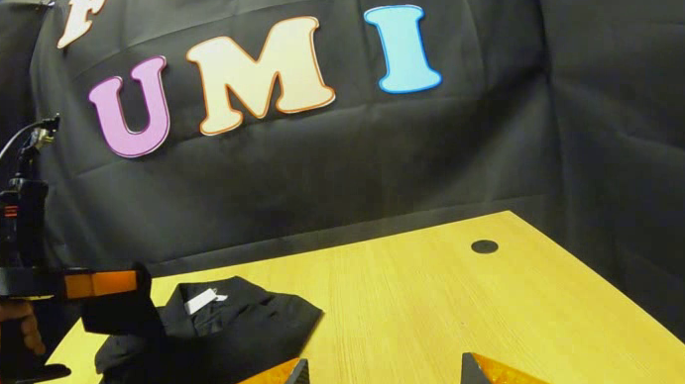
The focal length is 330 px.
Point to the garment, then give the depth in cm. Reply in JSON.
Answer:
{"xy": [233, 323], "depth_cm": 48.1}

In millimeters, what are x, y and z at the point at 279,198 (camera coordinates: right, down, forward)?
(-172, 15, 882)

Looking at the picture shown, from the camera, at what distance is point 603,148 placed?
0.656 m

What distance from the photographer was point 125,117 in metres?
0.784

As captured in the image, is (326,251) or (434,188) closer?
(326,251)

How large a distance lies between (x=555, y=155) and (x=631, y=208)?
309 millimetres

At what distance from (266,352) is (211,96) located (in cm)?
72.0

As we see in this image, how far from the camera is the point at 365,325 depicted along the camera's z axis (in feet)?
1.408

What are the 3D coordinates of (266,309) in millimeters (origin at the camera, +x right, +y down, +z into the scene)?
(-134, 219, 510)

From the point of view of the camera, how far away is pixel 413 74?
788 mm

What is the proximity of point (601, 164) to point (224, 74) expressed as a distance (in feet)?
3.370

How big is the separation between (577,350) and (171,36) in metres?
1.153

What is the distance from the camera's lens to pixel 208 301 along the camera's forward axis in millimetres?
583

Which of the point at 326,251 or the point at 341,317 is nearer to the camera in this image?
the point at 341,317

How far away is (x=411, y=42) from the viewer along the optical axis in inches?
30.03

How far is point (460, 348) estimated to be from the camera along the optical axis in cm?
33.1

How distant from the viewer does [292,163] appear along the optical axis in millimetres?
857

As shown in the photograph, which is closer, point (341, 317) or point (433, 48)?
point (341, 317)

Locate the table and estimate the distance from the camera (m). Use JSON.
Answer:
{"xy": [441, 308], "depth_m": 0.429}
